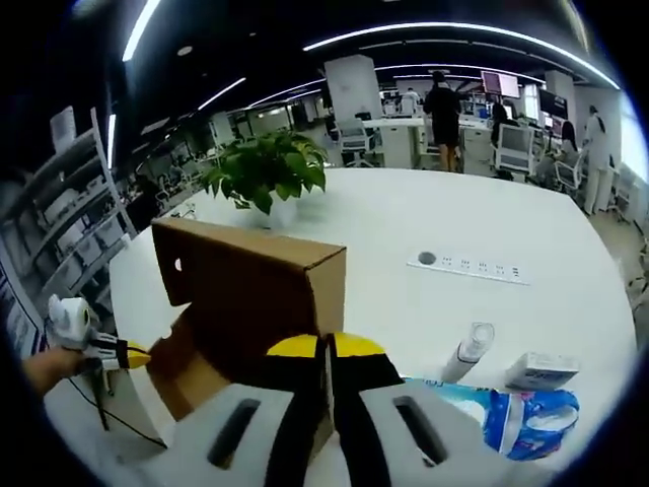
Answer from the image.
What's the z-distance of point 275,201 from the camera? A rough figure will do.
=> I'd estimate 0.6 m.
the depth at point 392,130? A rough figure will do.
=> Maybe 2.6 m.
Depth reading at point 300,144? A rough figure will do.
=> I'd say 0.6 m.
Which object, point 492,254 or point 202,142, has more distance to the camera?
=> Point 202,142 is the more distant one.
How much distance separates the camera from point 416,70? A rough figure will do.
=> It's about 4.0 m away.
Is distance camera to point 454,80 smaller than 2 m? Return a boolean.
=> False
